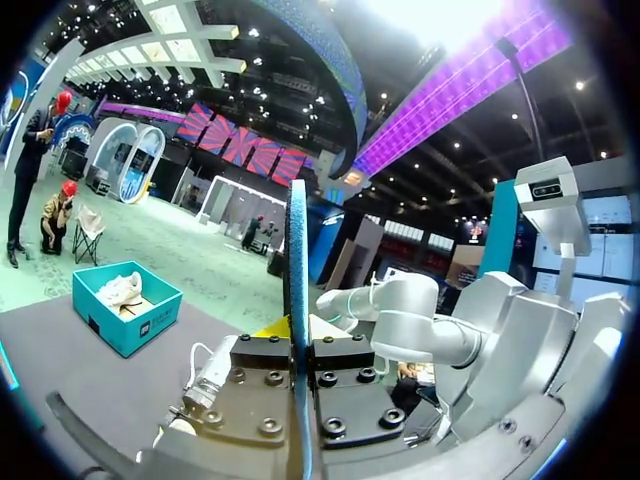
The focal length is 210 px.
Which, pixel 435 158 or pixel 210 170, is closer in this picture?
pixel 435 158

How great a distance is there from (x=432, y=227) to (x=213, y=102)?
29.834ft

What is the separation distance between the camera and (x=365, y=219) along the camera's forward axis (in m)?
6.514

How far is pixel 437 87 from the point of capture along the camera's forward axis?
8.409 feet

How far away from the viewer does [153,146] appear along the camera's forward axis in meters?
4.535

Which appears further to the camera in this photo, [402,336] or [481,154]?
[481,154]

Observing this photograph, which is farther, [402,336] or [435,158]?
[435,158]

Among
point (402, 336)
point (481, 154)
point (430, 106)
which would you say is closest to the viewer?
point (402, 336)

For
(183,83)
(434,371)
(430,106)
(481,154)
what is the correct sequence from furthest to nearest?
(183,83), (481,154), (430,106), (434,371)

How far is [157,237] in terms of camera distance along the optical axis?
12.666 ft

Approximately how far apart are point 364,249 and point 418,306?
628.8cm

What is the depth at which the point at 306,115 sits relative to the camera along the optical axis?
18.534 ft

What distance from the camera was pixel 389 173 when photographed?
6.772 metres

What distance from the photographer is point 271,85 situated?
15.724 ft

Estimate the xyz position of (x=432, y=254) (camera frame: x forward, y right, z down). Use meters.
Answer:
(6.385, 4.136, 0.521)

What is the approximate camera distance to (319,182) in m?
7.071

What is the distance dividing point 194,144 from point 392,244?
7.873m

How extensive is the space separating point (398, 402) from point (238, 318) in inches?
85.96

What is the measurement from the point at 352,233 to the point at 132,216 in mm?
6570

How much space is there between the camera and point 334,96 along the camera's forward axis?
382.3cm

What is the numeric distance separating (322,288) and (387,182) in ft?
14.373

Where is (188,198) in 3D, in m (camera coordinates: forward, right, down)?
(6.864, -4.583, -1.521)

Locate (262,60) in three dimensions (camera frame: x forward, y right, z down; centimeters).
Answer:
(390.9, -126.2, -462.4)
